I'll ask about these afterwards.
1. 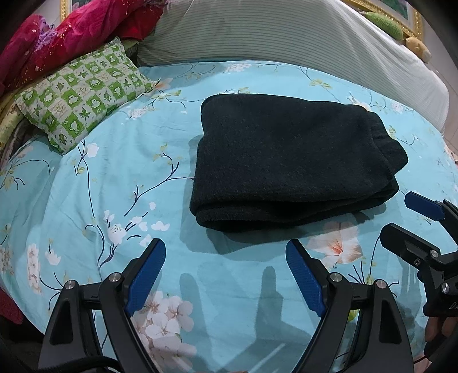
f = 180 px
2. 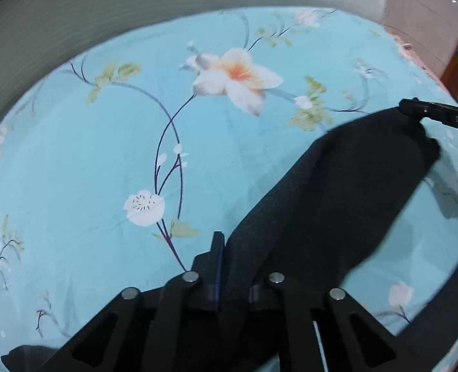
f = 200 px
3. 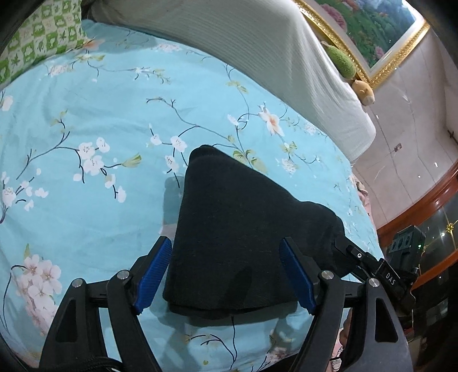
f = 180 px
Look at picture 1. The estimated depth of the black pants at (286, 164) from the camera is 13.8 cm.
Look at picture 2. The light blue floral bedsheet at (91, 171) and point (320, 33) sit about 41.2 cm from each other.
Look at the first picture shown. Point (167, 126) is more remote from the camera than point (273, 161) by 14.2 cm.
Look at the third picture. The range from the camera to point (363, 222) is 53.7 cm.
